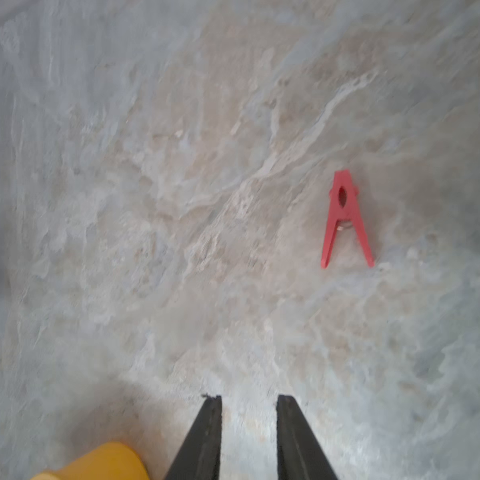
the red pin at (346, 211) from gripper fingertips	11.3 cm
